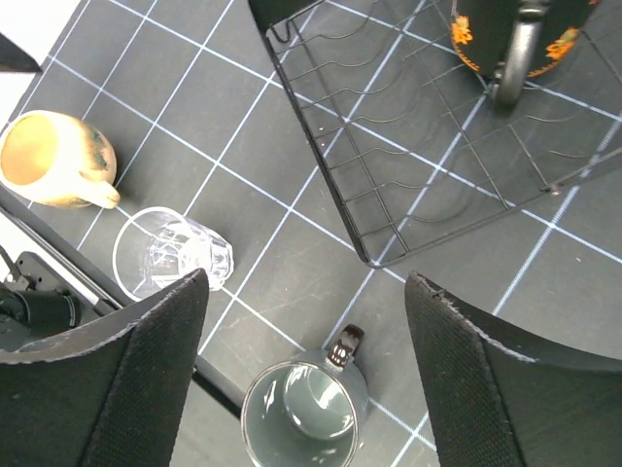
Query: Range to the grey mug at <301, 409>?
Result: The grey mug at <301, 409> sits about 0.360m away.
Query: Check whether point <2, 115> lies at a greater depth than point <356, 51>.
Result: yes
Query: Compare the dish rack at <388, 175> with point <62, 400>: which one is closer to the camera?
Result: The closer one is point <62, 400>.
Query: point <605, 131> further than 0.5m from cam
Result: no
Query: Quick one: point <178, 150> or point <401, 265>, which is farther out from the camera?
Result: Point <178, 150> is further away.
